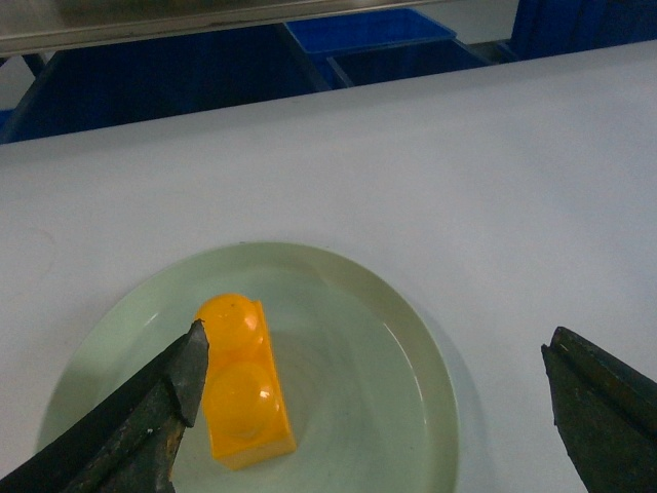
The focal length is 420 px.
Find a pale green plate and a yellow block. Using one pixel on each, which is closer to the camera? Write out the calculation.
Pale green plate: pixel (411, 350), depth ≈ 21.3 cm
Yellow block: pixel (241, 383), depth ≈ 15.4 cm
Depths: 15.4 < 21.3
Closer to the camera: yellow block
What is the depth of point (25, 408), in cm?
20.4
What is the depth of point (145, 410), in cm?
7.4
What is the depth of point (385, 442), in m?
0.193
